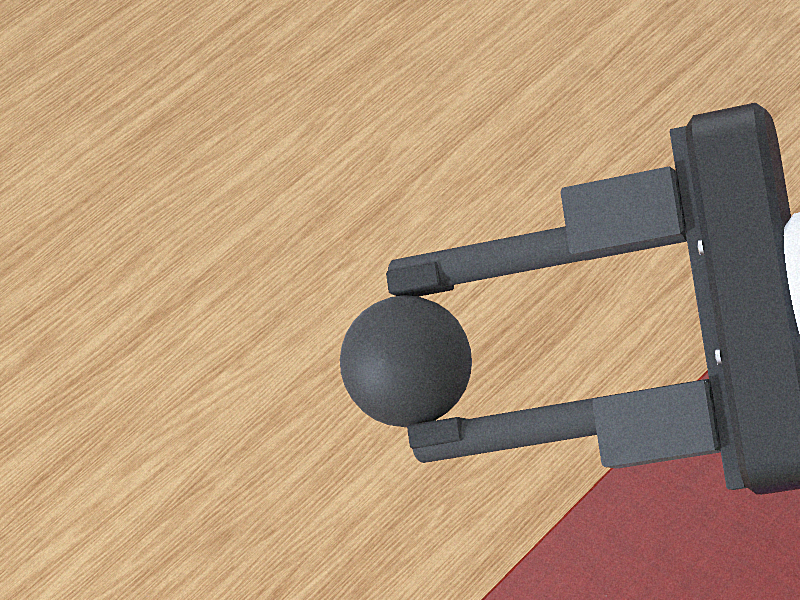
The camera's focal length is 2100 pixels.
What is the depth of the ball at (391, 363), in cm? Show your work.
Actual size ≈ 4.2 cm
Edges: (342, 376), (468, 344)
Size in pixels = √((468 − 342)² + (376 − 344)²) = 130 px
Depth = focal length × actual size ÷ size in pixels = 2100 × 4.2 ÷ 130 = 67.8 cm
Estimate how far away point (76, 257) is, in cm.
207.7
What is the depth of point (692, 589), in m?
0.949
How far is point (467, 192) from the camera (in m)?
2.117
